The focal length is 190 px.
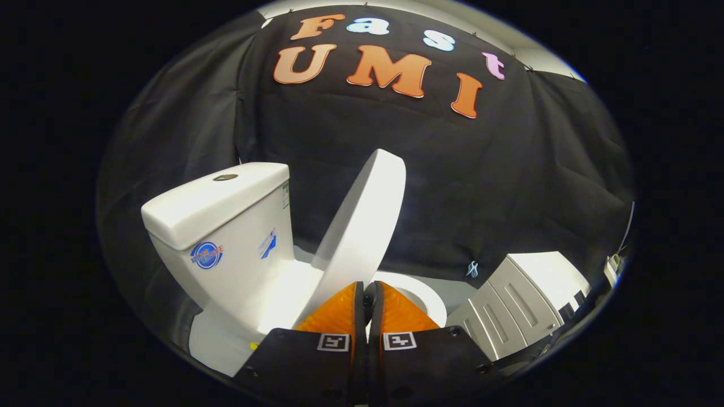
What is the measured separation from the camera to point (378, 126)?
819mm

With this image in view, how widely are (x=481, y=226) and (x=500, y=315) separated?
2.550 ft

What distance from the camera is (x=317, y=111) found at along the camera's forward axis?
78.7 centimetres

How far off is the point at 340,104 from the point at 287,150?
0.398 metres

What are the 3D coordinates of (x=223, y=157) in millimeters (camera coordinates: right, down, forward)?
(-797, -339, 758)

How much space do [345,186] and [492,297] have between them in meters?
0.902

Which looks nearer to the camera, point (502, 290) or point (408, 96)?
point (502, 290)

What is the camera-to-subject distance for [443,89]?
0.696 meters

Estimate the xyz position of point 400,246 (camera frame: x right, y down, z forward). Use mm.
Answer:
(215, 257, 1134)

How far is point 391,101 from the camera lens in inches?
29.63

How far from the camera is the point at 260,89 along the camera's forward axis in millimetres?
710

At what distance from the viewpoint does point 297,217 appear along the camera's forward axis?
3.579 ft

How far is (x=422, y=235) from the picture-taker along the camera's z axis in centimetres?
109.2

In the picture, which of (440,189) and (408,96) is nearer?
(408,96)

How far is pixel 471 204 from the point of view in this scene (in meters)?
0.991

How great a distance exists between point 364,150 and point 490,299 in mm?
936

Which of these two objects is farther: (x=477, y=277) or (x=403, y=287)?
(x=477, y=277)

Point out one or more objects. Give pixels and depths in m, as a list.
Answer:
- black cloth wall [481,186]: 0.938 m
